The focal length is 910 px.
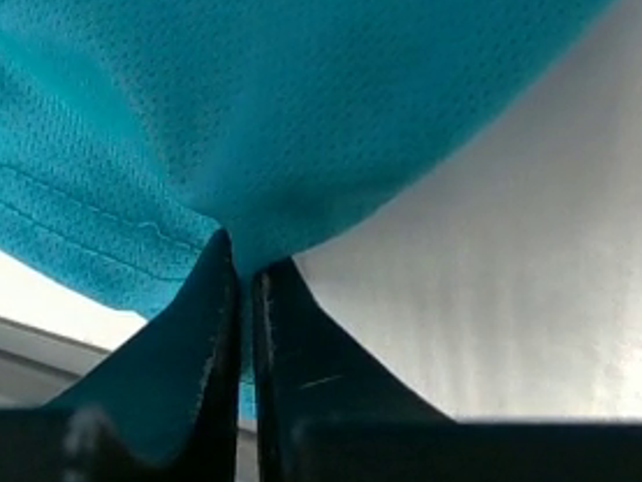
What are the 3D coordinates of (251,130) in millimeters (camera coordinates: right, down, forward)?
(-10, -16, 131)

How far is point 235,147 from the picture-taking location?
13.3 cm

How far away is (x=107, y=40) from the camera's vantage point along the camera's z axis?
132mm

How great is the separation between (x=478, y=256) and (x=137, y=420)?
74mm

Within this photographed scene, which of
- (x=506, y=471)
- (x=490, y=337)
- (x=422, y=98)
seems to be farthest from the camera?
(x=490, y=337)

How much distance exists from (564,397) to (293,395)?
0.249 ft

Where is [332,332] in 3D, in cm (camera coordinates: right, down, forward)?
(0.1, 1.0, 10.5)

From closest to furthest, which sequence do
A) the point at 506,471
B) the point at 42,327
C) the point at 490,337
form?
the point at 506,471
the point at 490,337
the point at 42,327

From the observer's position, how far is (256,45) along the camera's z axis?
0.125 m

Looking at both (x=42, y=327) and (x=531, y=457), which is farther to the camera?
(x=42, y=327)

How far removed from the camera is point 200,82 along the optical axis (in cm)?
13.1

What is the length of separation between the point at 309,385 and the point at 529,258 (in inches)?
2.25

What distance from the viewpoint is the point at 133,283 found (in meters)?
0.163

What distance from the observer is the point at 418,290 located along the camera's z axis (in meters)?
0.149

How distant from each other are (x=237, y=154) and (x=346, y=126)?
1.8cm

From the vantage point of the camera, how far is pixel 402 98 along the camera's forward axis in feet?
0.400

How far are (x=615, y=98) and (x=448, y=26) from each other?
23 mm

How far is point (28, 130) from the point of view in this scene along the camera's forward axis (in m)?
0.156

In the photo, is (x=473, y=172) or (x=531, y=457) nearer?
(x=531, y=457)

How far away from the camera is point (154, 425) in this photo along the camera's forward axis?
7.7 centimetres

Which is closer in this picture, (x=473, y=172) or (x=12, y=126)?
(x=473, y=172)

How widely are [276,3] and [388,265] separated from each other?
0.048 m

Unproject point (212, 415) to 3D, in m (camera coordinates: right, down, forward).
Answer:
(-0.010, 0.015, 0.080)
